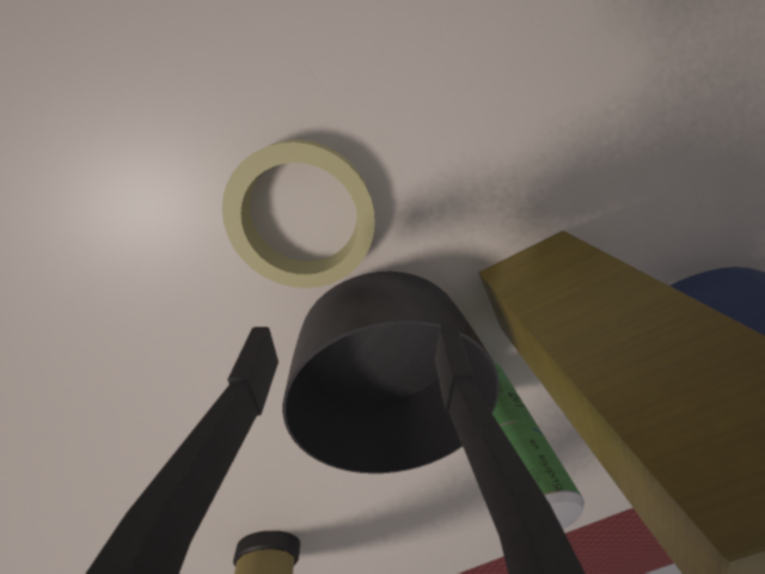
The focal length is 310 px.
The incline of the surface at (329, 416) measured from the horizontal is 88°.
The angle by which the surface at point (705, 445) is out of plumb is 0°.
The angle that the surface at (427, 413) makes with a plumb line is 3°.
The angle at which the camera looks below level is 60°.
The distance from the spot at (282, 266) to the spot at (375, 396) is 17.5 cm.
